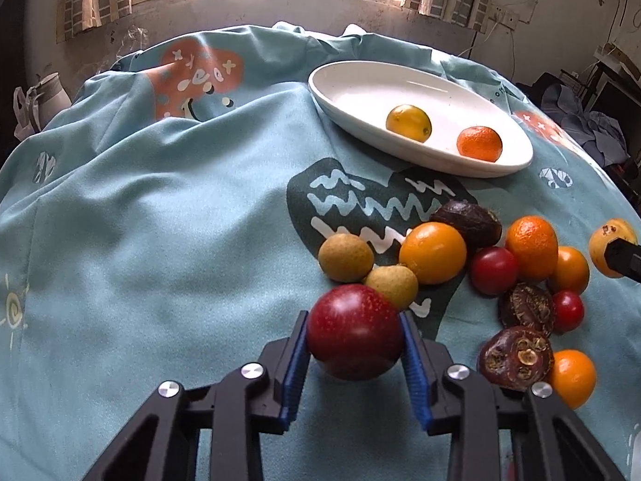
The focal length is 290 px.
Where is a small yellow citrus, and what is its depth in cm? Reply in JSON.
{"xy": [409, 124], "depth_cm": 21.8}
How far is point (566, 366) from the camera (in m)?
0.115
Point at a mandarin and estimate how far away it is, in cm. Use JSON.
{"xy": [479, 144], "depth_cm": 22.7}
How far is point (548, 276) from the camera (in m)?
0.164
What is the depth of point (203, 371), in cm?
10.9
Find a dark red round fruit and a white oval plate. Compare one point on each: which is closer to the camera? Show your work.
Dark red round fruit: pixel (355, 328), depth ≈ 9.7 cm
White oval plate: pixel (355, 85), depth ≈ 31.9 cm
Comparison: 9.7 < 31.9
Closer: dark red round fruit
